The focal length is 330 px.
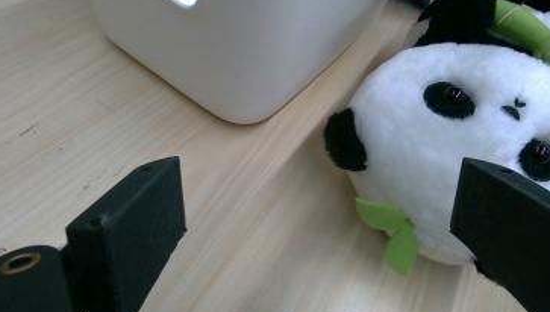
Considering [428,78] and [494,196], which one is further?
[428,78]

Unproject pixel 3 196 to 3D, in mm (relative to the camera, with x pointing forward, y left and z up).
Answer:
(190, 152, -23)

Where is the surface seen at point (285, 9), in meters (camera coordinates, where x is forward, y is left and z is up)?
(0.163, -0.006, 0.074)

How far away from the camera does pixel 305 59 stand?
228mm

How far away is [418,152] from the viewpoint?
0.15 meters

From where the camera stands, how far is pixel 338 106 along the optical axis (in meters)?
0.28

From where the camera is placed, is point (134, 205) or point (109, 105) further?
point (109, 105)

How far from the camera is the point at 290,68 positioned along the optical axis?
214 mm

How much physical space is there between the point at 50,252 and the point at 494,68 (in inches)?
7.37

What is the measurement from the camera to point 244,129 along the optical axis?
0.25 meters

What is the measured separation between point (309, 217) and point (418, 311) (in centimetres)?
8.5

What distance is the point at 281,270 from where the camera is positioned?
0.19 metres

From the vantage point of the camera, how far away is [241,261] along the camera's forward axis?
0.631 feet

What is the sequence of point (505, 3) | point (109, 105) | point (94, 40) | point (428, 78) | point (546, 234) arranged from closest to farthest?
1. point (546, 234)
2. point (428, 78)
3. point (505, 3)
4. point (109, 105)
5. point (94, 40)

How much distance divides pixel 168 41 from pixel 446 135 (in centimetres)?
17.3

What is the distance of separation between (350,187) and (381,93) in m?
0.08

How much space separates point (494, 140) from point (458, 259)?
2.61 inches

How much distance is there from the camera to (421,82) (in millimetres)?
169

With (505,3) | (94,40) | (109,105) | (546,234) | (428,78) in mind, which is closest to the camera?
(546,234)

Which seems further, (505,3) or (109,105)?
(109,105)

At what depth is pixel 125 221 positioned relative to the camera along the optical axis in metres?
0.07

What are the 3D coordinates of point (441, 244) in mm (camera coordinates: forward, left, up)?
(163, -85, -45)

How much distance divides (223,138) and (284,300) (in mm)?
116
